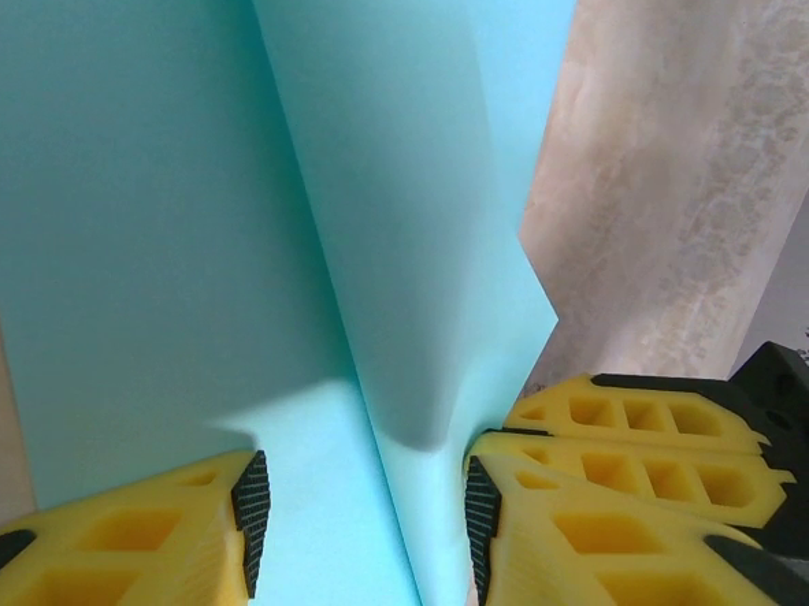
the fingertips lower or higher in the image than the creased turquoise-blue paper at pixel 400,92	Lower.
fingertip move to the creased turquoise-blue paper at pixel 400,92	Right by 0.4 centimetres; up by 6.3 centimetres; forward by 0.9 centimetres.
